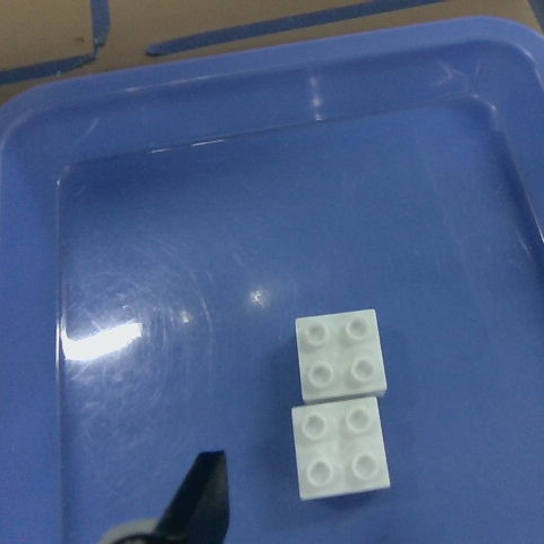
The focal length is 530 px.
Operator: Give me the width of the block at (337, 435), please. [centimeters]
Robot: 3.1
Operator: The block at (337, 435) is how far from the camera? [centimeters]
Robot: 19.0
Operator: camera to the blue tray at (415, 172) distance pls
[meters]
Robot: 0.254
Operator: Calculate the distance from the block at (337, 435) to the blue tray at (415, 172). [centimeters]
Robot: 13.0
